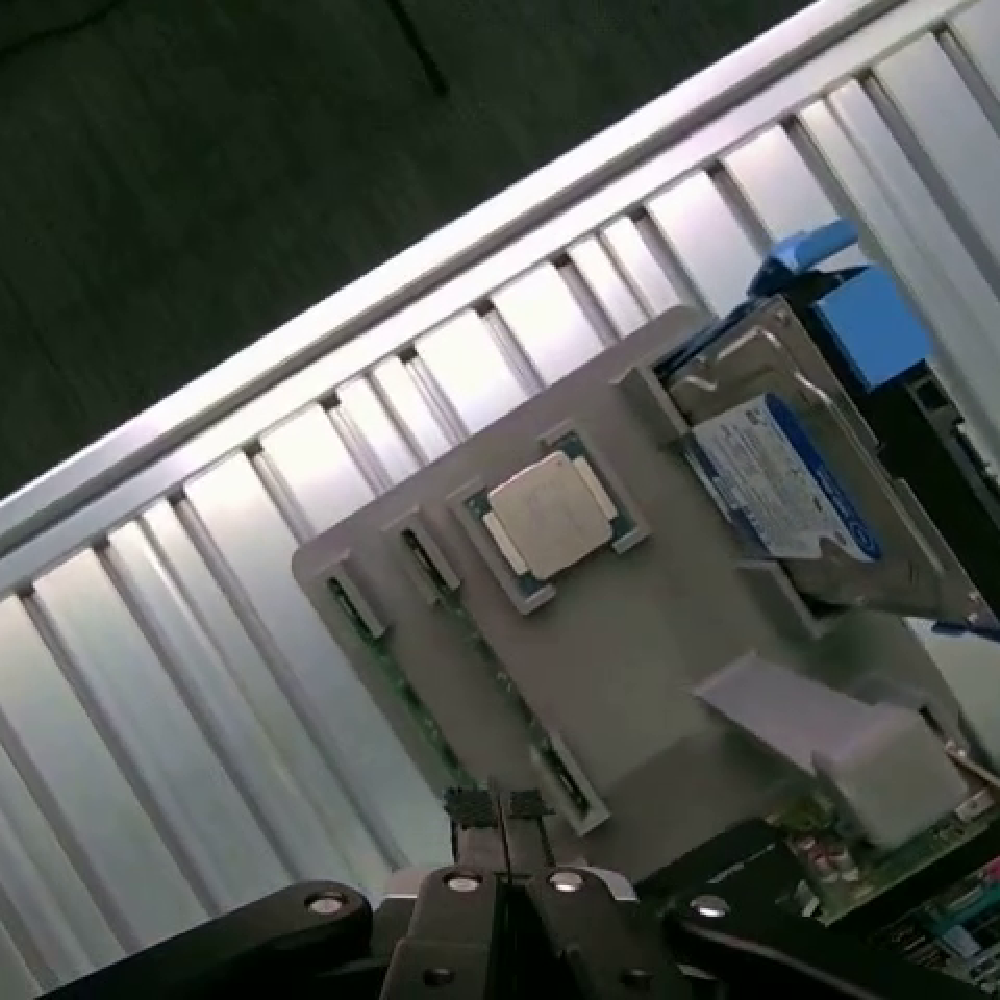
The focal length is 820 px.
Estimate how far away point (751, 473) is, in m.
0.288
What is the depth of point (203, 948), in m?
0.089
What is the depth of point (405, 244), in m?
1.206
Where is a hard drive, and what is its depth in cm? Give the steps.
Position in the image: (826, 442)
Opposite edges: (744, 304), (966, 629)
Size in pixels = sqrt((966 - 744)**2 + (629 - 304)**2) = 394 px
Actual size ~ 10.5 cm
Depth = focal length * actual size / size in pixels = 820 * 10.5 / 394 = 21.9 cm
